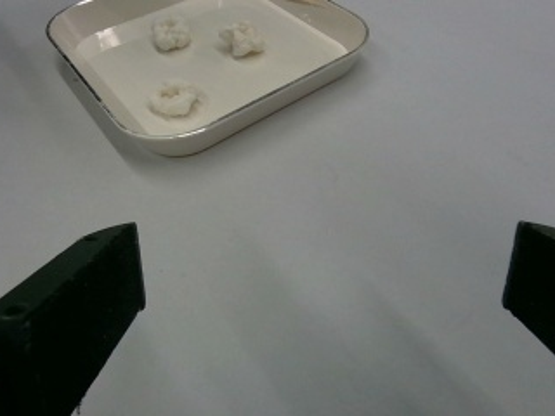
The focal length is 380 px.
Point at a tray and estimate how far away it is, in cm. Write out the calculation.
Position in the image: (314, 33)
Opposite edges: (80, 78), (337, 78)
Apparent size = 337 − 80 = 257 px
True size ≈ 14.6 cm
Distance = focal length × true size / apparent size = 380 × 14.6 / 257 = 21.6 cm
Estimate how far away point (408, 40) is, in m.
0.24
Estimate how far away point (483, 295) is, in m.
0.14
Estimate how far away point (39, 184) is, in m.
0.17
